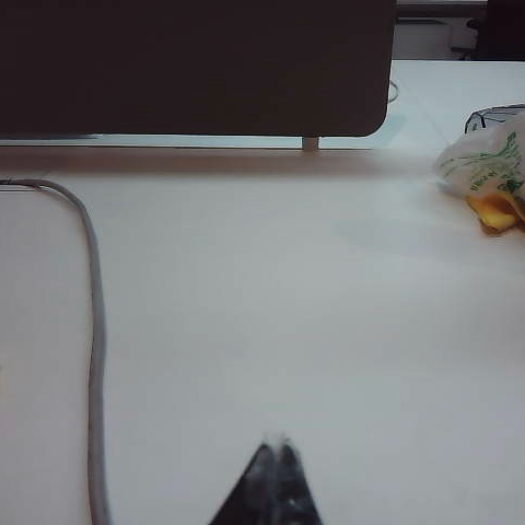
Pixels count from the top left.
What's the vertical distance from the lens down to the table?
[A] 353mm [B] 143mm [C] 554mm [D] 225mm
[D]
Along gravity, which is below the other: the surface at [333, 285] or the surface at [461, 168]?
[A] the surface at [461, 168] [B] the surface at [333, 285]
[B]
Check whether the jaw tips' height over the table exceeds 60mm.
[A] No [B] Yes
[B]
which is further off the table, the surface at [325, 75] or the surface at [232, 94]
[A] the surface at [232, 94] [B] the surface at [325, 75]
[B]
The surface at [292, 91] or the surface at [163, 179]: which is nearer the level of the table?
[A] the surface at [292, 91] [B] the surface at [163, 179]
[B]
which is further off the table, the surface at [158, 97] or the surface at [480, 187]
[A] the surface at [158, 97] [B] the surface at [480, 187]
[A]
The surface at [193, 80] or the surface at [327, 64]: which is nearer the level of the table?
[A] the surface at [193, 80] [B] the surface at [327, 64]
[A]
